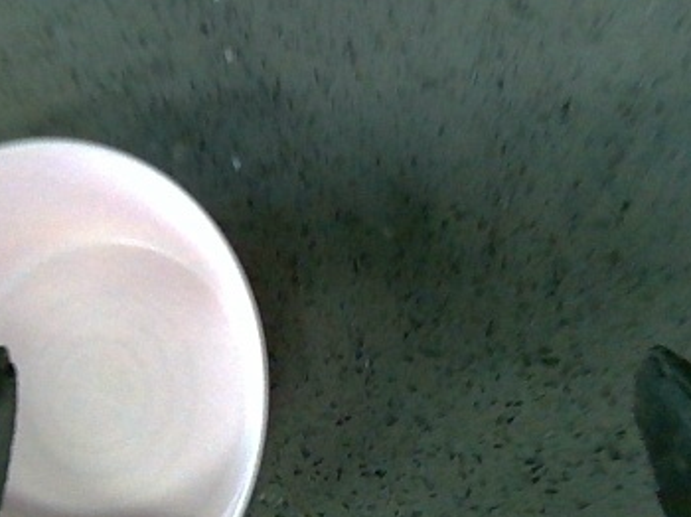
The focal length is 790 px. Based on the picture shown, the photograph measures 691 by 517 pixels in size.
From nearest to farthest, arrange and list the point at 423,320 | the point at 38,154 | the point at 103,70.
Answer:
the point at 38,154, the point at 423,320, the point at 103,70

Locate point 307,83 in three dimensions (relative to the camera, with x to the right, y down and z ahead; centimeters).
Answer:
(-1.1, -5.0, 22.1)

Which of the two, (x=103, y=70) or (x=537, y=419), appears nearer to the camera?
(x=537, y=419)

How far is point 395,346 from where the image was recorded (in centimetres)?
20.3

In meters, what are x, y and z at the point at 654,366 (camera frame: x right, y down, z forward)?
(0.038, 0.013, 0.104)

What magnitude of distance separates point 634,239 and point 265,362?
0.096m

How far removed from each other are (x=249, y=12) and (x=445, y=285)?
0.326 ft

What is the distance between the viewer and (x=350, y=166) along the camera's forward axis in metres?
0.214

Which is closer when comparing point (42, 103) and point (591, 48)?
point (591, 48)

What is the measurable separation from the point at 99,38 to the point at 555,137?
138mm

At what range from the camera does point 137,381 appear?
209mm

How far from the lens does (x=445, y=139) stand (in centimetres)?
21.2

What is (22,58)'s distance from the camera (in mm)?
237

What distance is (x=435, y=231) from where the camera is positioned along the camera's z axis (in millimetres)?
207

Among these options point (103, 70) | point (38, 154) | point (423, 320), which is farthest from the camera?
point (103, 70)

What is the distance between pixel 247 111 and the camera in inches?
8.74

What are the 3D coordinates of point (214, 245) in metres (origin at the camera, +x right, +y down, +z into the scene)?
(-0.029, -0.003, 0.173)

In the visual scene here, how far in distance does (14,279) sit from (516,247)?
13.4cm

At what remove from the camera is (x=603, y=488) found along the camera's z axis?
0.190 metres

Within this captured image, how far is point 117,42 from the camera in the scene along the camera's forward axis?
23.3 cm

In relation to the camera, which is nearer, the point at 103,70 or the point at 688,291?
the point at 688,291

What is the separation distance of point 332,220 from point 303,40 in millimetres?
55

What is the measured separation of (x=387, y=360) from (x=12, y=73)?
0.147 metres
